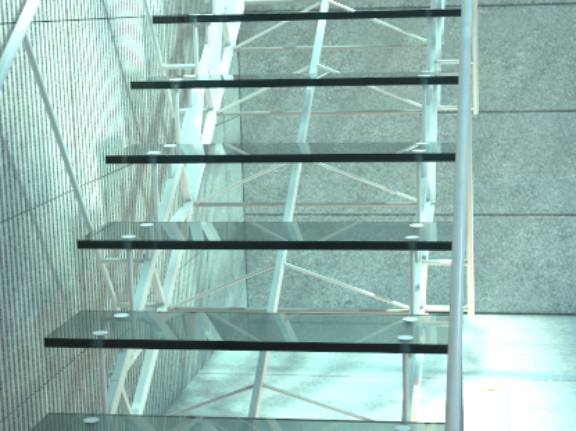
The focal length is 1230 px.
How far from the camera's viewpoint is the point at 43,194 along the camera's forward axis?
2796 millimetres

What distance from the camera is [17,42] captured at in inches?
94.0

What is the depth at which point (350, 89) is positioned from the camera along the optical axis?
484 centimetres

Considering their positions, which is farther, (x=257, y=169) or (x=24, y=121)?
(x=257, y=169)

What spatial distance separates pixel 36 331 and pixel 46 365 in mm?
106

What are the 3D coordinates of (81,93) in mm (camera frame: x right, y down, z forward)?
(-509, -299, 3050)

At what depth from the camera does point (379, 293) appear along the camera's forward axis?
4.96 meters

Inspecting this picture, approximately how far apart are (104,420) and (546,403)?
1.77 metres

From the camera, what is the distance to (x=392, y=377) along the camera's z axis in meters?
4.11

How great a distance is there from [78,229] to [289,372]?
1.38 meters

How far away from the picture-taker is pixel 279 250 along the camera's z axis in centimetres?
285

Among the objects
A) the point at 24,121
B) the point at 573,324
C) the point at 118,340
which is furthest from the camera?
the point at 573,324

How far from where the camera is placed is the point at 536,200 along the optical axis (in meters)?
4.79

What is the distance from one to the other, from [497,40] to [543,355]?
1236 millimetres

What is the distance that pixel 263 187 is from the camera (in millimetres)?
4967

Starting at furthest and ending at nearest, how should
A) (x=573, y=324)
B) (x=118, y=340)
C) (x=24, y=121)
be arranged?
1. (x=573, y=324)
2. (x=24, y=121)
3. (x=118, y=340)

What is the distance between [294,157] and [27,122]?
1.98ft

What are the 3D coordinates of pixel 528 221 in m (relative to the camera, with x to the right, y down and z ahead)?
(0.94, 0.02, 4.81)

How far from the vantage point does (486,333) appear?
4.62 m

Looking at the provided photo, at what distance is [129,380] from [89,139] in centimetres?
73

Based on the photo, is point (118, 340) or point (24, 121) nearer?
point (118, 340)

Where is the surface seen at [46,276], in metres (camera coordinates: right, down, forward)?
(-0.55, 0.14, 2.81)
